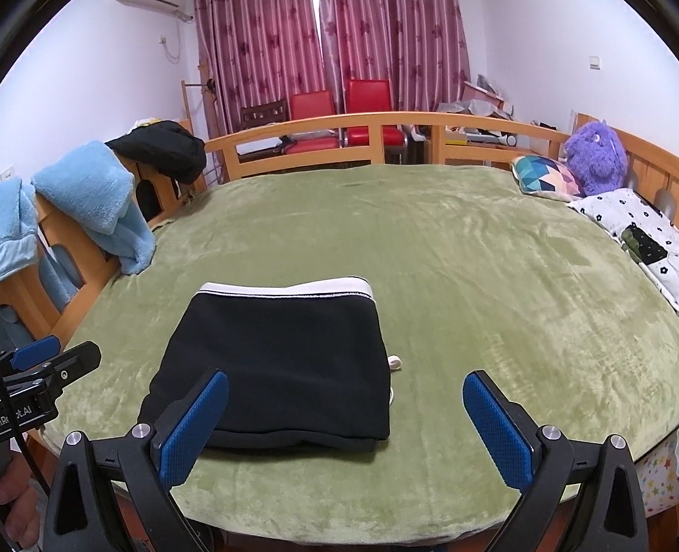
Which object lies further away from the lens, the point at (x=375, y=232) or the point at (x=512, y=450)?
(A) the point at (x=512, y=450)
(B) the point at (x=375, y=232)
(B)
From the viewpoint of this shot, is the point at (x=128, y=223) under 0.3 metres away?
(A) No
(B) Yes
(A)
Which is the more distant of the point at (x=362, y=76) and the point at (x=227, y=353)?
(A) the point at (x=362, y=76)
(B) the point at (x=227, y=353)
(A)
